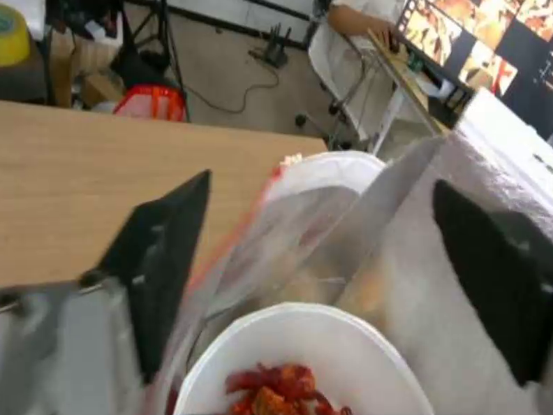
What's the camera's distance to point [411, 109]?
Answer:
1.44m
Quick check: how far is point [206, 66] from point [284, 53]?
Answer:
0.86m
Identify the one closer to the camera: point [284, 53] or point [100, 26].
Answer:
point [100, 26]
